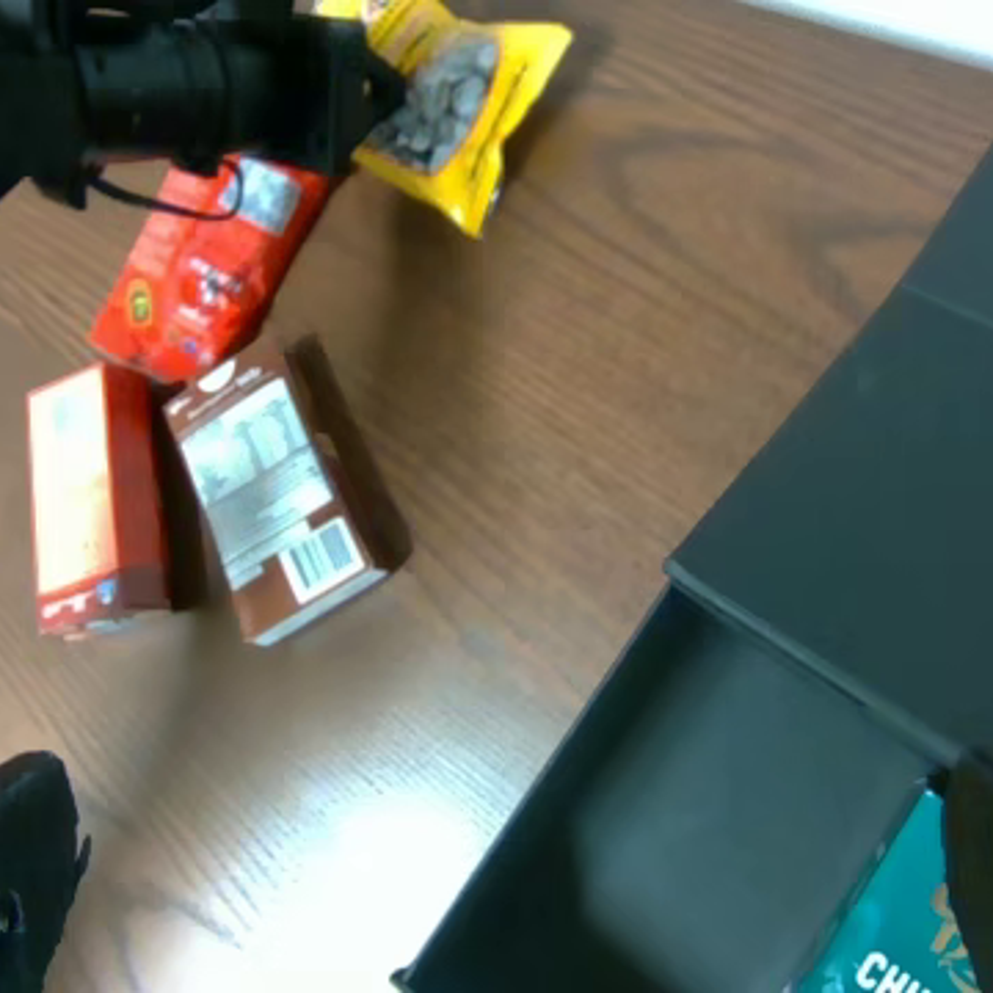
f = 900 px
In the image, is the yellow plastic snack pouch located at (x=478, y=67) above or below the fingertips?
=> above
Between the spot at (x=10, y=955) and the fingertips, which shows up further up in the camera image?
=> the fingertips
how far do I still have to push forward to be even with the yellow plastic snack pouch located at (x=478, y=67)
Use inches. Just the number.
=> 17.3
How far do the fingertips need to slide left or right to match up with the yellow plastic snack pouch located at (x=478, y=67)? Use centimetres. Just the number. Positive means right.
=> -1.2
